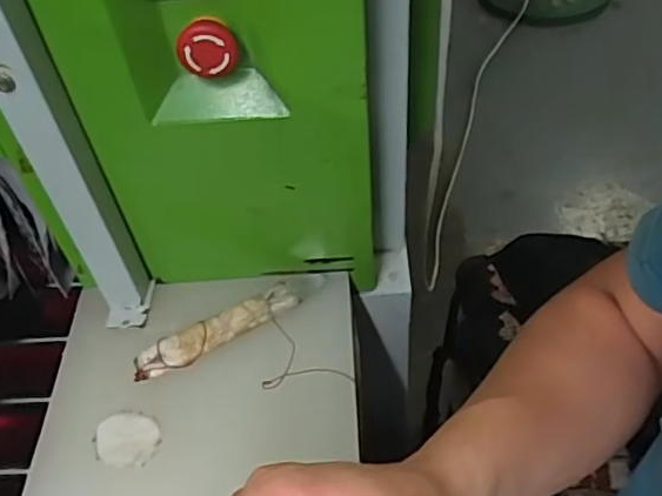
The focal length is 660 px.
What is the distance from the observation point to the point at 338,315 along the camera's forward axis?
1.821 feet

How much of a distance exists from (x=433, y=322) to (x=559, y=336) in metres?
1.158

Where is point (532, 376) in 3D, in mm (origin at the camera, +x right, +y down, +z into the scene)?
(112, 72, 371)

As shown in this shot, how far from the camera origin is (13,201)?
1.791 feet

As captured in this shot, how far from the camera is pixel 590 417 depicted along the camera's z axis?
380mm

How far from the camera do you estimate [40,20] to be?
38.6cm

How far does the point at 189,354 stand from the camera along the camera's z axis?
0.512 metres

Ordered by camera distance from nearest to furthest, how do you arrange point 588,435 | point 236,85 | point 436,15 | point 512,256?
point 588,435, point 236,85, point 436,15, point 512,256

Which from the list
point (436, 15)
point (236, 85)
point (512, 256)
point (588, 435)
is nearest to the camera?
point (588, 435)

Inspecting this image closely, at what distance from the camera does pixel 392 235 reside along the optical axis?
61.7 centimetres

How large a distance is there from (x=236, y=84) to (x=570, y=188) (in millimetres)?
1424

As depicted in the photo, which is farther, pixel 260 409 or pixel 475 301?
pixel 475 301

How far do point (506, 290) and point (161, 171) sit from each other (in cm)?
49.8

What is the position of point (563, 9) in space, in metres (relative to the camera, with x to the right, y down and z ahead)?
(0.801, -0.820, 2.289)

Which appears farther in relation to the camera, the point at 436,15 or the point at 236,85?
the point at 436,15

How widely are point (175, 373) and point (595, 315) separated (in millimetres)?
303

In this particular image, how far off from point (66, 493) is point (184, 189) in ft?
0.763

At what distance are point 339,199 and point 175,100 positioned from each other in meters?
0.143

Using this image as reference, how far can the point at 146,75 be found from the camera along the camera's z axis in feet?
1.414

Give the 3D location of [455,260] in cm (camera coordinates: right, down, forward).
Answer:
(30.0, 3.0, 159.5)

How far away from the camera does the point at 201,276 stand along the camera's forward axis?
57.5 cm

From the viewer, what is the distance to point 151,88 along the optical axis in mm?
437
